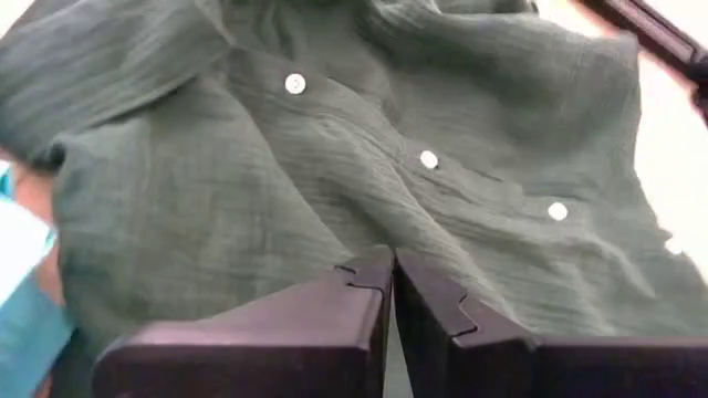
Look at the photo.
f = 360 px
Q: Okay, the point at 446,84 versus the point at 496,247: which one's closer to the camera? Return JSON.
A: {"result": "point at 496,247"}
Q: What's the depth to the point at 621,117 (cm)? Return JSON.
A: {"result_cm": 27.1}
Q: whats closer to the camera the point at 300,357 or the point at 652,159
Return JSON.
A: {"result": "point at 300,357"}
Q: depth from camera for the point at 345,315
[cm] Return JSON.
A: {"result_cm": 6.2}
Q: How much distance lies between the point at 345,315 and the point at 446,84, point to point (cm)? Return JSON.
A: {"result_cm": 22.8}
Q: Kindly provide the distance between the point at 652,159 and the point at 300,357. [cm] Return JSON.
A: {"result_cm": 43.9}
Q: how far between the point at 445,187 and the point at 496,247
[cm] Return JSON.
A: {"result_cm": 4.7}
